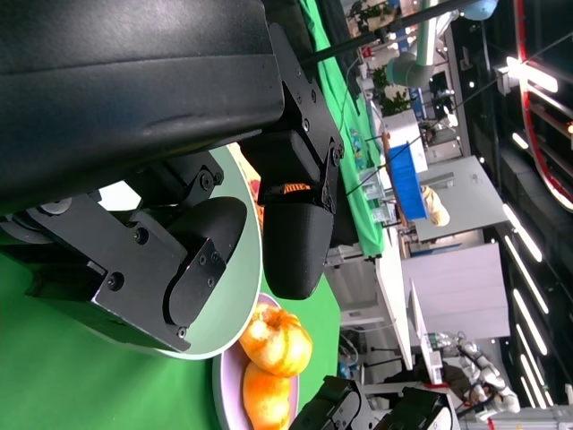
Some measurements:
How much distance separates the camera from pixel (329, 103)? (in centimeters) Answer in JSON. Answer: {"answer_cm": 91.5}
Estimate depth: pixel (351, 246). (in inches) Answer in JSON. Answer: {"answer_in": 46.4}
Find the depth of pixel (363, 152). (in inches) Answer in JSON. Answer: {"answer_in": 43.4}
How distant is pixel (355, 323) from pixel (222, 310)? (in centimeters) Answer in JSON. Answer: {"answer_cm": 125.3}
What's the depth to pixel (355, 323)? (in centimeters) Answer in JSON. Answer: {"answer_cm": 148.9}
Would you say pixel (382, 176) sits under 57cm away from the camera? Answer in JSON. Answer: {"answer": false}
